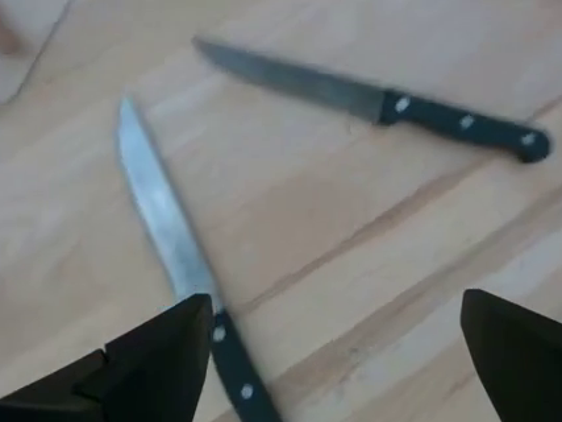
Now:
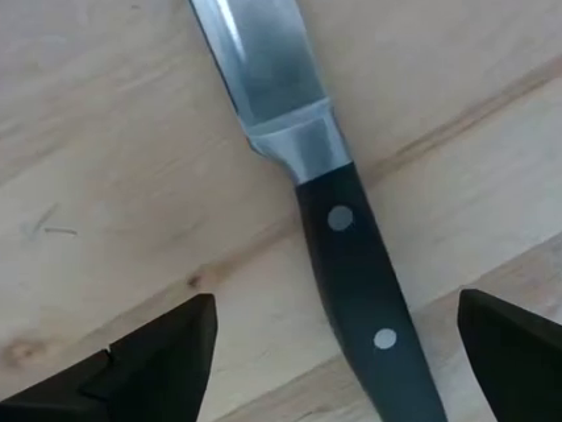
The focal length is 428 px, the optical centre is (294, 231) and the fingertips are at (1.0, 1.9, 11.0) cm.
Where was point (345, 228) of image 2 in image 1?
[221, 339]
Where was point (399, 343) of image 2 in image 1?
[254, 394]
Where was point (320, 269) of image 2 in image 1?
[214, 360]
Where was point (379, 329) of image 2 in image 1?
[243, 384]
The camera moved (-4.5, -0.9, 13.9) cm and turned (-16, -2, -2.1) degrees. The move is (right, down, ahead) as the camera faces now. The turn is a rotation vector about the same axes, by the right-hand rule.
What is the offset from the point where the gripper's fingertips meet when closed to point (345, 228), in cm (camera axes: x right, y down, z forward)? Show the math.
In image 1: (221, 339)
Lens distortion: small
Corrected for the turn = (221, 339) rotated by (16, 2, 2.1) degrees = (237, 215)
Shift in x = 237 - 345 = -108 px
Pixels from centre = 237 - 294 = -57 px
Depth = (focal length * move right - pixels from centre * move ahead) / shift = (428 * (-4.5) - (-57) * 13.9) / (-108) = (-1926 - (-792.3)) / (-108) = -1133.7 / (-108) = 10.5 cm
Right of the camera = (x - centre x) * depth / focal length = (345 - 294) * 10.5 / 428 = 1.3 cm
Down from the camera = (y - centre y) * depth / focal length = (228 - 231) * 10.5 / 428 = -0.1 cm
From the fingertips = (right, down, depth) - fingertips = (1.3, -0.1, 10.5) - (1.0, 1.9, 11.0) = (0.3, -2.0, -0.5) cm
Would closing now pinch that exact spot? no
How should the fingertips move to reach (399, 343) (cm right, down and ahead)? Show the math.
In image 1: (254, 394)
Lens distortion: small
Corrected for the turn = (254, 394) rotated by (16, 2, 2.1) degrees = (268, 266)
Shift in x = 268 - 399 = -131 px
Pixels from centre = 268 - 294 = -26 px
Depth = (focal length * move right - pixels from centre * move ahead) / shift = (428 * (-4.5) - (-26) * 13.9) / (-131) = (-1926 - (-361.4)) / (-131) = -1564.6 / (-131) = 11.9 cm
Right of the camera = (x - centre x) * depth / focal length = (399 - 294) * 11.9 / 428 = 2.9 cm
Down from the camera = (y - centre y) * depth / focal length = (343 - 231) * 11.9 / 428 = 3.1 cm
From the fingertips = (right, down, depth) - fingertips = (2.9, 3.1, 11.9) - (1.0, 1.9, 11.0) = (1.9, 1.2, 0.9) cm
Would closing now pinch that exact spot? maybe
